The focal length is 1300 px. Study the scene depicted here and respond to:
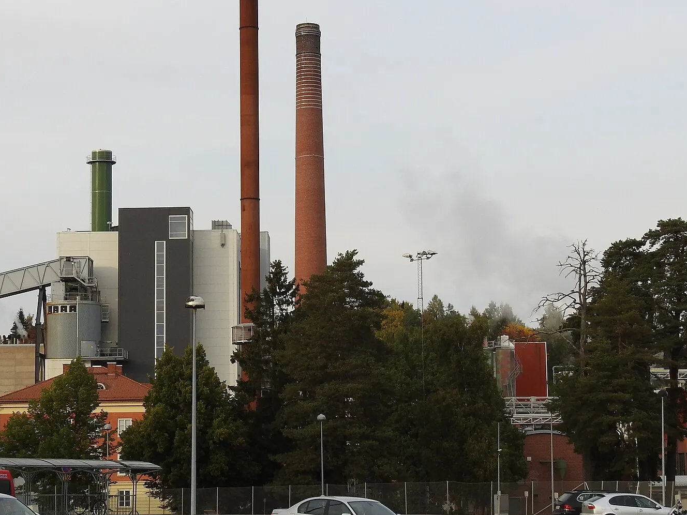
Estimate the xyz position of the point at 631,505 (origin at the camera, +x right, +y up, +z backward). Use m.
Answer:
(10.89, -9.39, -49.91)

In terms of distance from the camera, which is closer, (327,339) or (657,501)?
(657,501)

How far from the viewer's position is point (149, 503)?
6944cm

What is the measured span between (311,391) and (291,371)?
158 centimetres

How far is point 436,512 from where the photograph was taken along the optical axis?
70487 mm

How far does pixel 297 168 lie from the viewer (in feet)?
261

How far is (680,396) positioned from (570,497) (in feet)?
66.6

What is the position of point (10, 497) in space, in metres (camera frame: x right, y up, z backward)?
(-6.48, -4.67, -25.27)

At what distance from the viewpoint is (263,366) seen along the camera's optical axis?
256 ft

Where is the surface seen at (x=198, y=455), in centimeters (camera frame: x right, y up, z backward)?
(-784, -1072, -7059)

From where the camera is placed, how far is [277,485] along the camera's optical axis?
229ft

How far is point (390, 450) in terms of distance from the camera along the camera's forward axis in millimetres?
71408

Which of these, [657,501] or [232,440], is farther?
[232,440]

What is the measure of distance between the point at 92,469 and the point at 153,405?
1061 centimetres

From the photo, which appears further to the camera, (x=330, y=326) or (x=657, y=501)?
(x=330, y=326)

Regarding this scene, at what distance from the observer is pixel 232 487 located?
68428 millimetres

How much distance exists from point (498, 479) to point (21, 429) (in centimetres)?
2858

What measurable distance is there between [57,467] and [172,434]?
12407mm

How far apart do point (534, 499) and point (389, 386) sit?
10.8 metres

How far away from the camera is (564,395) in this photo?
7265 centimetres

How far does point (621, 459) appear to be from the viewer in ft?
231
